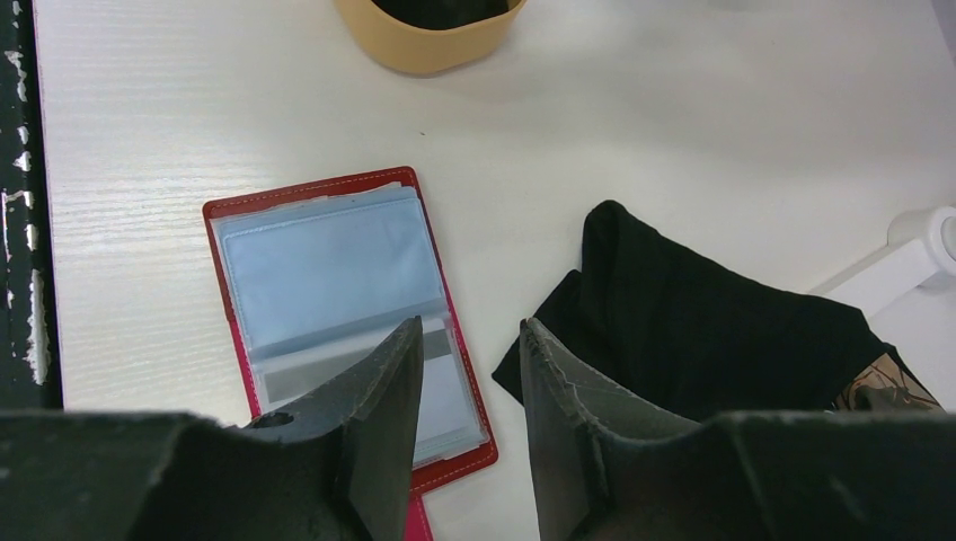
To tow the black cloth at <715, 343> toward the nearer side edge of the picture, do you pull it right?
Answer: Yes.
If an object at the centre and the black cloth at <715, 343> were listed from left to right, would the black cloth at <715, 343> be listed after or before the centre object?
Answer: After.
